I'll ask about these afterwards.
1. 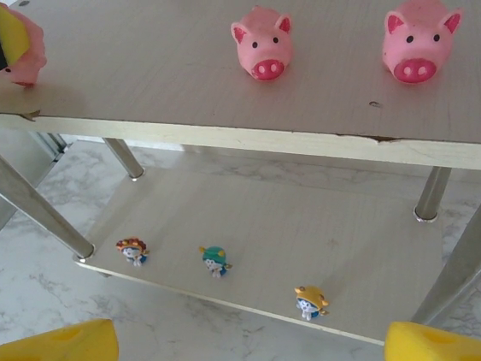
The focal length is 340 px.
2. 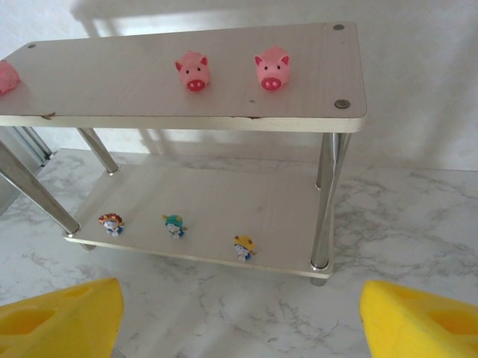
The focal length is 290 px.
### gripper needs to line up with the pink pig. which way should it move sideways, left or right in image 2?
left

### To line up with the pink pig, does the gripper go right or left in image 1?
left

